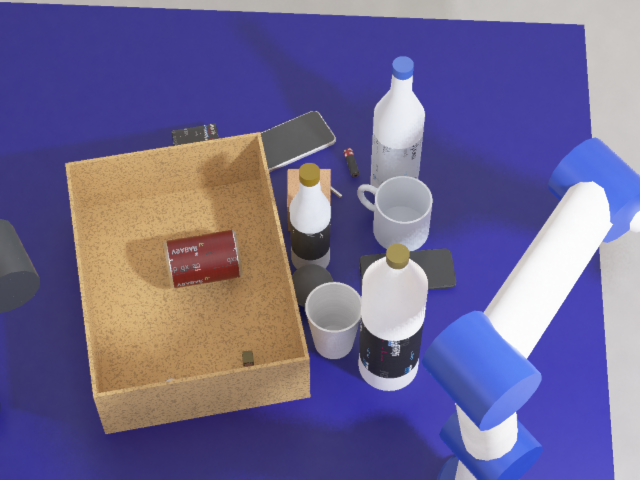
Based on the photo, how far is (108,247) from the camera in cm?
212.1

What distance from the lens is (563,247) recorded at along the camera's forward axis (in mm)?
1589

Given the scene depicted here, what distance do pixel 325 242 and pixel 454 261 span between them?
214 millimetres

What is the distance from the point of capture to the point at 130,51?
2.337 metres

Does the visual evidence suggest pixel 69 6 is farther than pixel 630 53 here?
No

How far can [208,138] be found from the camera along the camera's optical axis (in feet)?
7.219

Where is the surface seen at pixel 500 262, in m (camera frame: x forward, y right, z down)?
(2.108, 0.280, 0.035)

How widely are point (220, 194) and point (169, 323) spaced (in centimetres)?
24.4

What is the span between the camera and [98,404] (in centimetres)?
187.3

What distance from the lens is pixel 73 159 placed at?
221.5cm

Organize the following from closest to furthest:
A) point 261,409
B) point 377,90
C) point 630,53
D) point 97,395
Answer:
point 97,395 → point 261,409 → point 377,90 → point 630,53

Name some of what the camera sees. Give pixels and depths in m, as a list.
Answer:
- bottle (310, 220): 1.976 m
- phone (296, 139): 2.225 m

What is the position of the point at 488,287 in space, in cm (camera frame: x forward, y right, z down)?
(208.4, 25.8, 7.3)

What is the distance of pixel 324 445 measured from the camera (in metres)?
1.944

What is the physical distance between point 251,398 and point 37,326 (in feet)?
1.166

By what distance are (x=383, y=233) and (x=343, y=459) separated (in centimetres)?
36.5

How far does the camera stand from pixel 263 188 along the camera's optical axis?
7.064ft

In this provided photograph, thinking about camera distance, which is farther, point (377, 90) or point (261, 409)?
point (377, 90)
